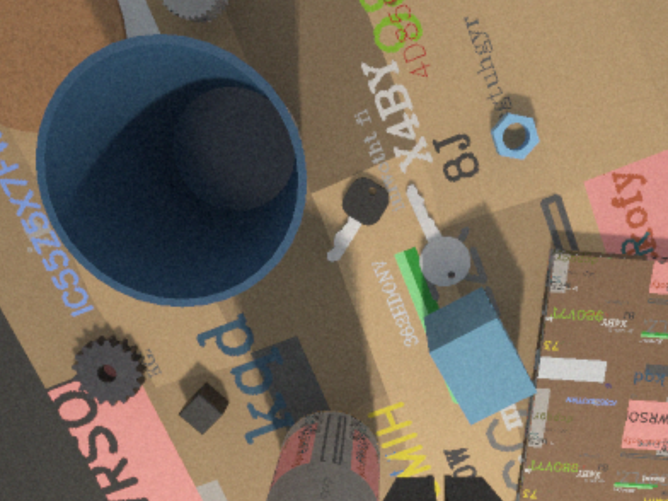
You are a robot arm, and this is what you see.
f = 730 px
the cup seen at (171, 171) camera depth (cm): 35.3
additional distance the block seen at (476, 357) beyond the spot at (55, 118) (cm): 6.7
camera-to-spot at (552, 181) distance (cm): 35.2
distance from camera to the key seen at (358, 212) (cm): 35.9
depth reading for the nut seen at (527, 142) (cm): 34.2
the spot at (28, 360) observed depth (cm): 39.4
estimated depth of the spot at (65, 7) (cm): 34.7
